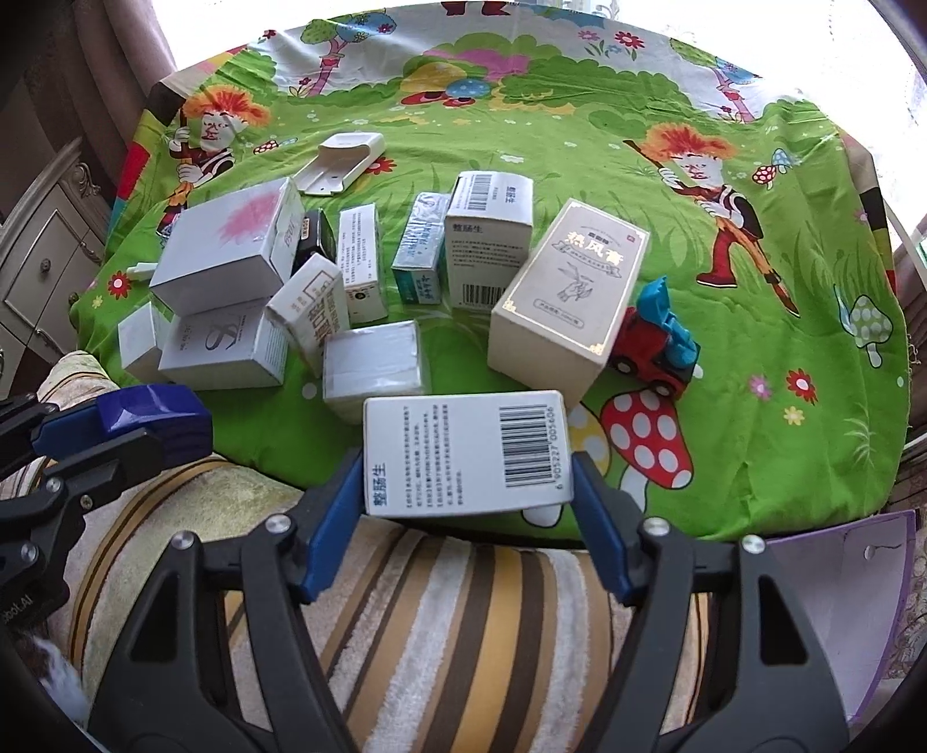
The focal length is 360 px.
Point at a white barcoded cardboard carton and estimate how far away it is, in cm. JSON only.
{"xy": [497, 450], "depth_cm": 10.9}
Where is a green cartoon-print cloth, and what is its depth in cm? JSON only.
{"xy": [413, 77], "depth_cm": 37.0}
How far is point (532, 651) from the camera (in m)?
0.080
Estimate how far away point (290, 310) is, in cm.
11.9
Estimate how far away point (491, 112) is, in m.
0.348
